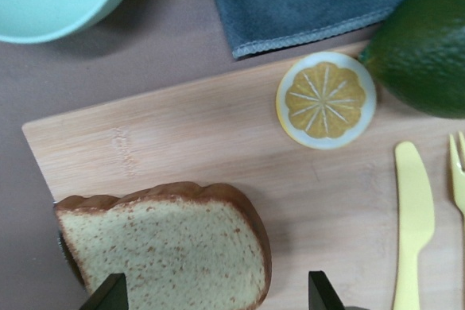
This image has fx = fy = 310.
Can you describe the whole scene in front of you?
A light wooden board lies on a greyish surface, with a brown-crusted slice of bread on it and a round lemon slice further up. To the right are a dark green rounded object, a yellow knife and part of a yellow fork. A pale blue-green dish and a dark blue-grey cloth are partly visible along the top.
Work out how far left or right the plain brown slice located at column 165, row 262 is from the claw. I need it in inches.
Left: 1.6 in
Determine the axial distance between the fingertips and the plain brown slice located at column 165, row 262. I need it in inches.
Approx. 2.3 in
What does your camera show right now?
I see a slice of bread, a lemon slice, a green rounded object and yellow utensils on or around a light wooden board.
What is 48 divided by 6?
48 divided by 6 is 8.
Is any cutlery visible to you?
Yes, there is some cutlery on the right.
